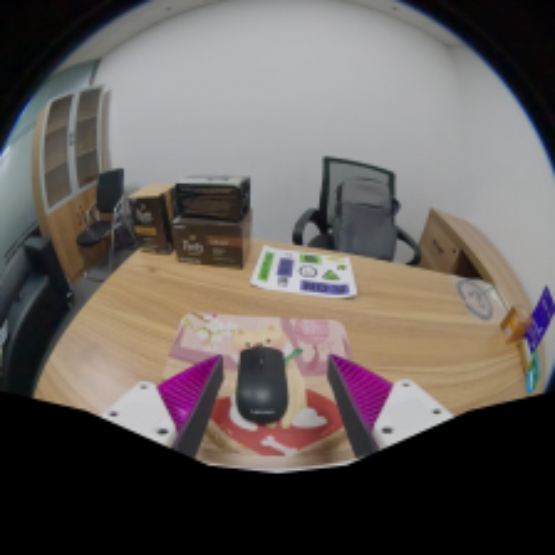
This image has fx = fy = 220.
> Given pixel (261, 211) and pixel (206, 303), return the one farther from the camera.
pixel (261, 211)
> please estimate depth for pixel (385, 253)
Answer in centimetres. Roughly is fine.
94 centimetres
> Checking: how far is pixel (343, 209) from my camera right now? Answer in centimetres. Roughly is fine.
97 centimetres
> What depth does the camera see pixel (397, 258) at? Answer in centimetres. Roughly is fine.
166 centimetres
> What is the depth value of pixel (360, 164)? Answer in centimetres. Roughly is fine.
101 centimetres
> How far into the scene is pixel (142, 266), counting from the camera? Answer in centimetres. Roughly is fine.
42 centimetres
